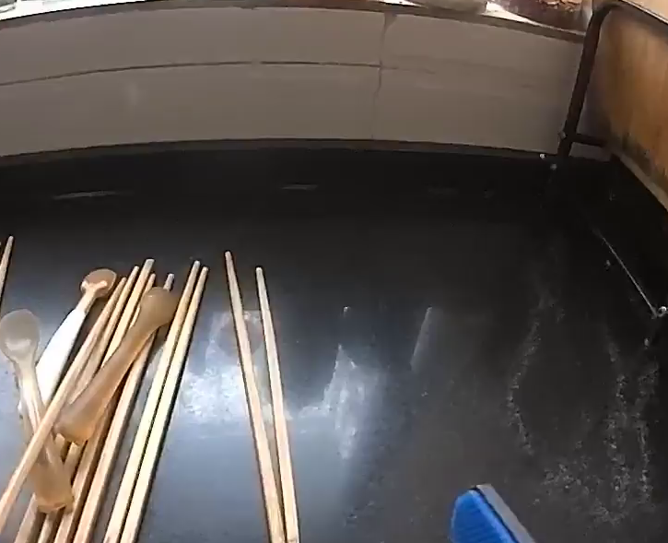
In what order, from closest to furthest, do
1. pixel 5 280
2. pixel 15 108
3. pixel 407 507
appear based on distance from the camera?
pixel 407 507 < pixel 5 280 < pixel 15 108

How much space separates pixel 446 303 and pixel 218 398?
7.39 inches

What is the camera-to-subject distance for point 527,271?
18.44 inches

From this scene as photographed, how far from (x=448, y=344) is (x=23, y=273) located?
1.067ft

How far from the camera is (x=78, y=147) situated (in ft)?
1.561

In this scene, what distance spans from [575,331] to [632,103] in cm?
22.1

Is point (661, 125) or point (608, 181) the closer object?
point (661, 125)

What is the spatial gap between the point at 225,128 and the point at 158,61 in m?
0.088

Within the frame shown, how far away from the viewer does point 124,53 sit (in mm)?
433

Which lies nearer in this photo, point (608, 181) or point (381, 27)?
point (381, 27)

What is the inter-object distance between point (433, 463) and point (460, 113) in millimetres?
344

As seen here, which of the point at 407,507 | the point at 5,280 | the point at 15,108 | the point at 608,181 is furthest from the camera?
the point at 608,181

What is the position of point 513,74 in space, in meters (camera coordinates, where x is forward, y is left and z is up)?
(0.504, -0.178, 0.190)

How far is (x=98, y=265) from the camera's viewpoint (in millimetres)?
411

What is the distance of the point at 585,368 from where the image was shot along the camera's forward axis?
38.5cm

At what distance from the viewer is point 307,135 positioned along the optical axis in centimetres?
51.5

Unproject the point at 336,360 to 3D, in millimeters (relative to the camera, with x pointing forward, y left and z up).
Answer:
(363, -2, -57)

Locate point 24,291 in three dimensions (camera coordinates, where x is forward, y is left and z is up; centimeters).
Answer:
(37.8, 23.0, -1.1)

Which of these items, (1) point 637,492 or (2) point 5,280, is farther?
(2) point 5,280

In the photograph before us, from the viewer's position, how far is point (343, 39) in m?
0.463

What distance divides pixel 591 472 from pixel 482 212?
28.2 cm

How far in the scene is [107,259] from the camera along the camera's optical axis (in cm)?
41.7

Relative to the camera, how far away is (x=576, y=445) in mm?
330
